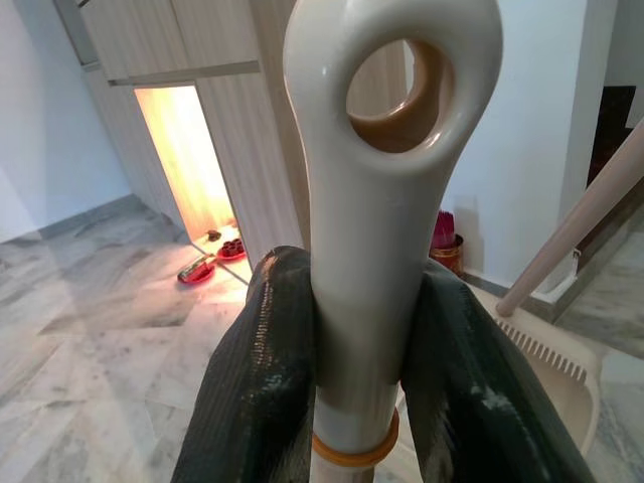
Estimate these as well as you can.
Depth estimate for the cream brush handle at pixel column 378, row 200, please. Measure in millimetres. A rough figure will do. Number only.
62
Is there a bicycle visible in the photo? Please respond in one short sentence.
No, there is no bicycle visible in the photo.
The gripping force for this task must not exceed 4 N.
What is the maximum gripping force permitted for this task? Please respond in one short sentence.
The maximum permitted gripping force is 4 N.
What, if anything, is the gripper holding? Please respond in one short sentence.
The gripper is holding a pale handle with a hole at its top end.
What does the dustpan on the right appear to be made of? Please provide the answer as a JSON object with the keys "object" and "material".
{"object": "dustpan", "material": "plastic"}
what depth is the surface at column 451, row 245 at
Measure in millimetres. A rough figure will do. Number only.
1082
